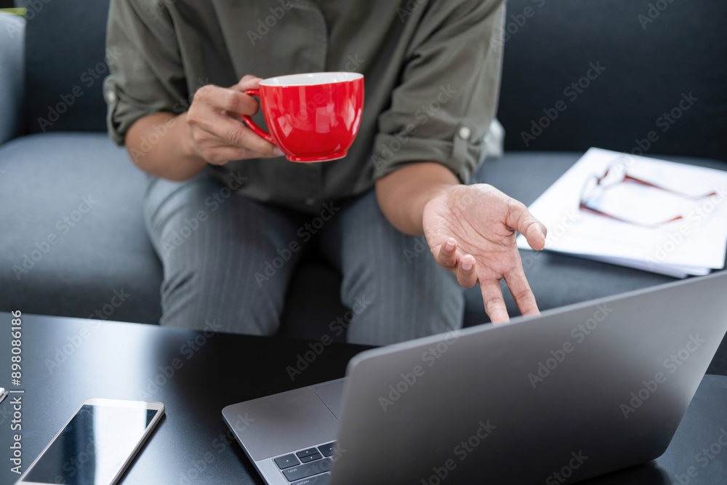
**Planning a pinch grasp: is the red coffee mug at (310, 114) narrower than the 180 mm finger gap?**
Yes.

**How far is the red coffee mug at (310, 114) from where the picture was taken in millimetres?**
About 885 mm.

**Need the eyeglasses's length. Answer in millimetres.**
About 184 mm.

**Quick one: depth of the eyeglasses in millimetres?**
About 1362 mm.

